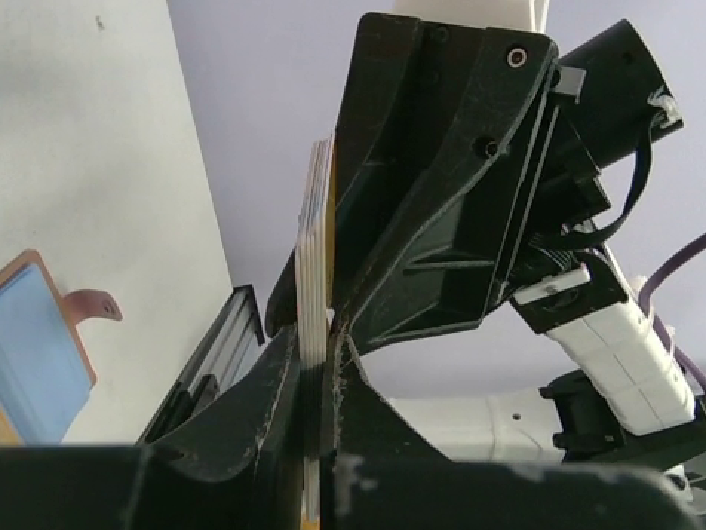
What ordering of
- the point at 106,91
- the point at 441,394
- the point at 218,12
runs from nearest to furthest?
the point at 106,91 < the point at 218,12 < the point at 441,394

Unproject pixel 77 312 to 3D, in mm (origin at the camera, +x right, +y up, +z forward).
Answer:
(-181, -31, 376)

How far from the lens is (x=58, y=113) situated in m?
0.402

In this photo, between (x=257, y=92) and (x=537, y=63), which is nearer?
(x=537, y=63)

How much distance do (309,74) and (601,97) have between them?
1.640 feet

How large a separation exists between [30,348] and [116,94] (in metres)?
0.258

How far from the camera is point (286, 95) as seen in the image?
71.6 cm

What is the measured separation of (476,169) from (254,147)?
1.953 feet

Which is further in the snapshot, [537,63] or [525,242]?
[525,242]

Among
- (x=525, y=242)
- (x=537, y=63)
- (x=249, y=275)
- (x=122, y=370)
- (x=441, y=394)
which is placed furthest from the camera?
(x=441, y=394)

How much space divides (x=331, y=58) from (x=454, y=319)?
563 millimetres

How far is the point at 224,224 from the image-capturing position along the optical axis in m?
0.778

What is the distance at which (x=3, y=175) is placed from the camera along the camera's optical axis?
33.6 centimetres

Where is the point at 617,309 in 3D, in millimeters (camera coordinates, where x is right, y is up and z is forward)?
(160, -27, 356)

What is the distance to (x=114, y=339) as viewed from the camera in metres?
0.438

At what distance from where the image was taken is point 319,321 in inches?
4.71

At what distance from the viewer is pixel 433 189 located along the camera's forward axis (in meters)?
0.177

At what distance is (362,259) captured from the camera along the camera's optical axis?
19.5cm

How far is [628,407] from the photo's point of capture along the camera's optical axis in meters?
0.439

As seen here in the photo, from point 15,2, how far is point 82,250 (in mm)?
165

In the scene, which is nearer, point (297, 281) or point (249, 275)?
point (297, 281)

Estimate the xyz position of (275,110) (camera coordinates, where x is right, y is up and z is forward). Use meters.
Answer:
(-0.096, 0.190, 0.722)

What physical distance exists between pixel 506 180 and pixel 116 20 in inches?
17.64
